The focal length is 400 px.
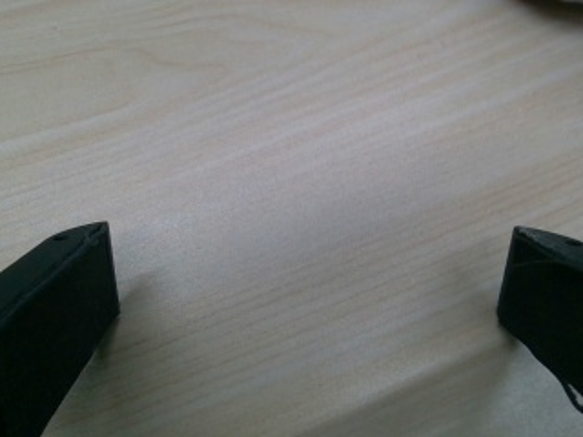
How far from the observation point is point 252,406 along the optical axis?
0.306 ft

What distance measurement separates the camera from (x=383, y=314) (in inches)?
4.08

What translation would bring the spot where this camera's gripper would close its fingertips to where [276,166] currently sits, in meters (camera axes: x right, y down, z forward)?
(-0.009, -0.023, 0.006)

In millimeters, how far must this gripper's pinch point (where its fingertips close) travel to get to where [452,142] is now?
57

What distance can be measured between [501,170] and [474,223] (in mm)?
21

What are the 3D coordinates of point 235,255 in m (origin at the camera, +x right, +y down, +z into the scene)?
(-0.015, 0.010, 0.108)

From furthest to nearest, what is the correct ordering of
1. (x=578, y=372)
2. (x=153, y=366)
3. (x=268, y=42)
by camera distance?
(x=268, y=42) > (x=153, y=366) > (x=578, y=372)

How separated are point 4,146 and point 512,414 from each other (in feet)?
0.52

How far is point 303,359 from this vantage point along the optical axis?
0.10m

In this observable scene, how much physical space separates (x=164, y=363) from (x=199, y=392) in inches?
0.44

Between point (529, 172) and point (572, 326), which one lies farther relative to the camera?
point (529, 172)

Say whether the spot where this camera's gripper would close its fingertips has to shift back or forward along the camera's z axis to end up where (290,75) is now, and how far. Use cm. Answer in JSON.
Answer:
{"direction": "forward", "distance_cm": 2.0}

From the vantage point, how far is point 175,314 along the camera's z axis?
10.1 cm

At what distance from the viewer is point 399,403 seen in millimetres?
95

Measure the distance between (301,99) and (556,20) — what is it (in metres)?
0.10

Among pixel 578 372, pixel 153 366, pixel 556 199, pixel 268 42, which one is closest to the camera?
pixel 578 372

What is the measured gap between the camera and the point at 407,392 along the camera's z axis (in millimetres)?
96

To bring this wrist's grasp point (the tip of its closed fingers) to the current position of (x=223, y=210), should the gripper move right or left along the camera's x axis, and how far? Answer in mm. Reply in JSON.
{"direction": "left", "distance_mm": 24}

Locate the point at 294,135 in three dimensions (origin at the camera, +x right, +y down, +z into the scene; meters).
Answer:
(0.001, -0.026, 0.124)

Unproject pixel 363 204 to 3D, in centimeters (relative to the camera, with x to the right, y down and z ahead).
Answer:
(2.1, -0.4, 11.6)

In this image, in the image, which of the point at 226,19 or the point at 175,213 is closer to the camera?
the point at 175,213

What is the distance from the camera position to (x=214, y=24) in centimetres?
14.3

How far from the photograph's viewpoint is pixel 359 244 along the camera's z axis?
111mm

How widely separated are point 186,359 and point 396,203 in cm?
7.1

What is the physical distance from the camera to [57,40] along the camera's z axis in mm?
137

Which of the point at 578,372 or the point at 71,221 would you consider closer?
the point at 578,372

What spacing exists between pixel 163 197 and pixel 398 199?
0.07m
